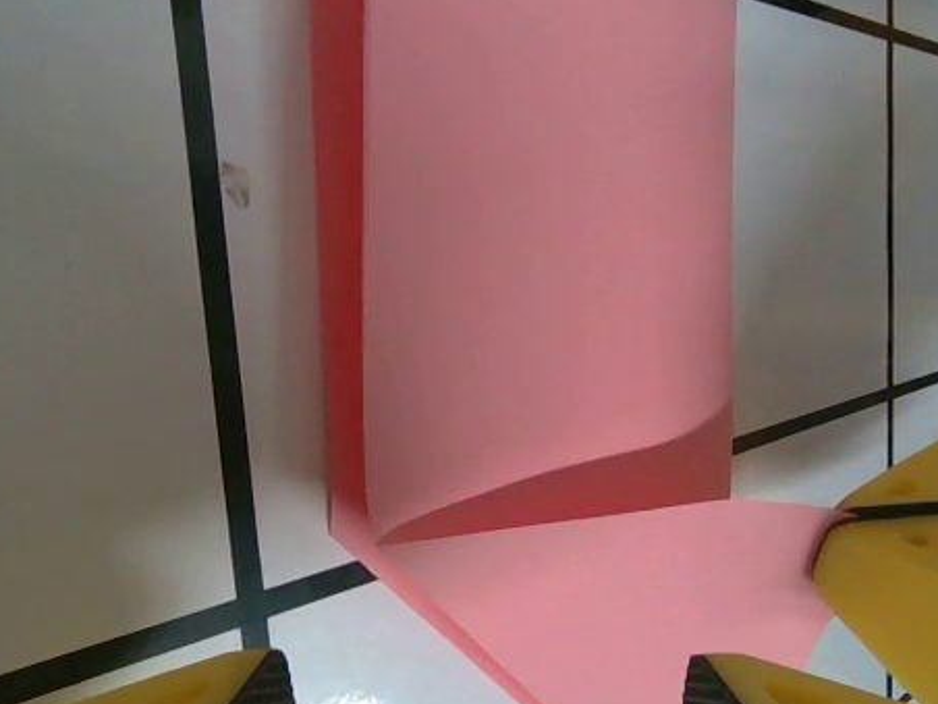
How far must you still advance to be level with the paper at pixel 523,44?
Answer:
7.8 cm forward.
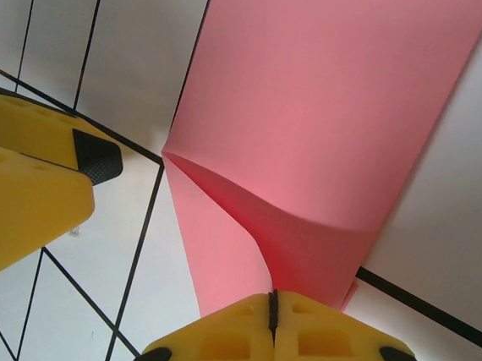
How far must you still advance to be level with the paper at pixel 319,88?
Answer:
5.7 cm forward.
